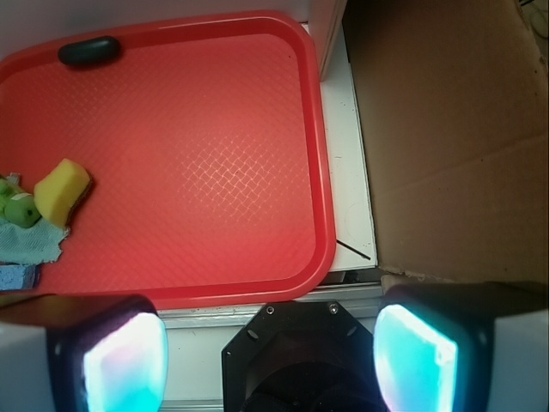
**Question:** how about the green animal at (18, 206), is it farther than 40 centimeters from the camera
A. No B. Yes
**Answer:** A.

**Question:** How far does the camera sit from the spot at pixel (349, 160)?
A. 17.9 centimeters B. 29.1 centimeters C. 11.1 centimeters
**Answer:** B.

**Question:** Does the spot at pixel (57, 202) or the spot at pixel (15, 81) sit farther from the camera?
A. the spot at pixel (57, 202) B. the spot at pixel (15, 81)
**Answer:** B.

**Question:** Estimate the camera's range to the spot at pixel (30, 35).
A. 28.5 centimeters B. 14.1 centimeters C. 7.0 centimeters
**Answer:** A.

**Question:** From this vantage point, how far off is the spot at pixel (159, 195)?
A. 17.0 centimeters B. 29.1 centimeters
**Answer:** B.

